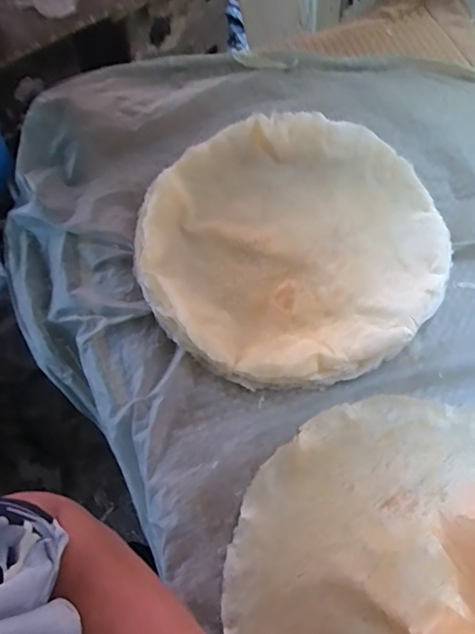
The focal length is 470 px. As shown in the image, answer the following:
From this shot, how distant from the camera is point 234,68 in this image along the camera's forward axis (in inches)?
28.40

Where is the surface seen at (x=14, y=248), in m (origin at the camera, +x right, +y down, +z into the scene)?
(-0.305, -0.093, 0.638)

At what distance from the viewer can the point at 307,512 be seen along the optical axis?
44.1 centimetres

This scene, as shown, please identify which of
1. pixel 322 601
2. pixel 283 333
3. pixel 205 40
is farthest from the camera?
pixel 205 40

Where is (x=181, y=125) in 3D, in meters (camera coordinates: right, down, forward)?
(-0.080, -0.274, 0.670)

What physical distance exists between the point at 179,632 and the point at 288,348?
0.279 m

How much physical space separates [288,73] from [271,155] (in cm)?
19.6

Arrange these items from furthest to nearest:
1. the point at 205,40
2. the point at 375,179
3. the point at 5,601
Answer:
the point at 205,40
the point at 375,179
the point at 5,601

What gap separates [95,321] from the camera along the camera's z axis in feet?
1.804

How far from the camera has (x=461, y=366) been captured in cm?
49.6

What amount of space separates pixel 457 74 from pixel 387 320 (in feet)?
1.540

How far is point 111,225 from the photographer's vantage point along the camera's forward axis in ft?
1.952

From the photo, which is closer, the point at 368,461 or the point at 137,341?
the point at 368,461

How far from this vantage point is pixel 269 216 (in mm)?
583

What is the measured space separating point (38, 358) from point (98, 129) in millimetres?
325

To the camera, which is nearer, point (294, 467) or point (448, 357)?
point (294, 467)

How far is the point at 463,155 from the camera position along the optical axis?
635 mm

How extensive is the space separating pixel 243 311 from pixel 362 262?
149 mm

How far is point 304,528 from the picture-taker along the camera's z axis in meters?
0.436

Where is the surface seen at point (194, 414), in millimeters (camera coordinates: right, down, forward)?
(-45, 102, 489)

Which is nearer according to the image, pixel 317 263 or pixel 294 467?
pixel 294 467

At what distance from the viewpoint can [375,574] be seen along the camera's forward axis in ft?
1.358

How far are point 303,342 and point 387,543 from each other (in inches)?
8.06
